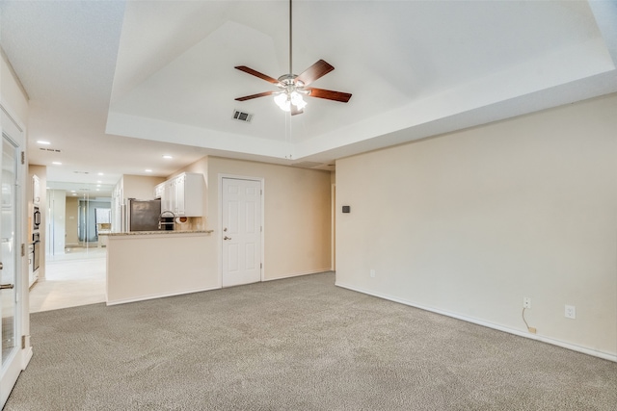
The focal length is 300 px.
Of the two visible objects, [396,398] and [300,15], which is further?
[300,15]

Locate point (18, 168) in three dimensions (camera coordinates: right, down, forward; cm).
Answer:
(-243, -31, 251)

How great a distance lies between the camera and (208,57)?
11.3ft

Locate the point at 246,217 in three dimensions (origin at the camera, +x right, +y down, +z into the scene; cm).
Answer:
(-121, 23, 583)

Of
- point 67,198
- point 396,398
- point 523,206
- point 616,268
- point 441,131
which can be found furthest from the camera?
point 67,198

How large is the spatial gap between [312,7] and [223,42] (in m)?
1.06

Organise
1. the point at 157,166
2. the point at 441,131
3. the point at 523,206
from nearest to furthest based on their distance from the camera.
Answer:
the point at 523,206 < the point at 441,131 < the point at 157,166

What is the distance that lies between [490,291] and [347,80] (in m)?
3.03

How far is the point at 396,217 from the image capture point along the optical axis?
456cm

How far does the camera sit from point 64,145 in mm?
4605

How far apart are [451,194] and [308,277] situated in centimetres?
342

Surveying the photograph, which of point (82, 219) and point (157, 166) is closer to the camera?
point (157, 166)

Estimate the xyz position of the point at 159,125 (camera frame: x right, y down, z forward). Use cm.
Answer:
(-217, -116, 436)

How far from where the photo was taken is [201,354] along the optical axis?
281cm

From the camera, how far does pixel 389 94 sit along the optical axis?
3641 millimetres

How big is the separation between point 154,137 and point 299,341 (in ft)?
11.2

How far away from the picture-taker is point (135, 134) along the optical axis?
13.7 ft

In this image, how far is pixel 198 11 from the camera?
8.52ft

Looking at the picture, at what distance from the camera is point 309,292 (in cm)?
511

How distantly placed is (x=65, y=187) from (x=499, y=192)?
10.3 m

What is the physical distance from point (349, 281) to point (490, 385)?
3.14m

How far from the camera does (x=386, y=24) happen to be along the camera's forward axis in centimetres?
288
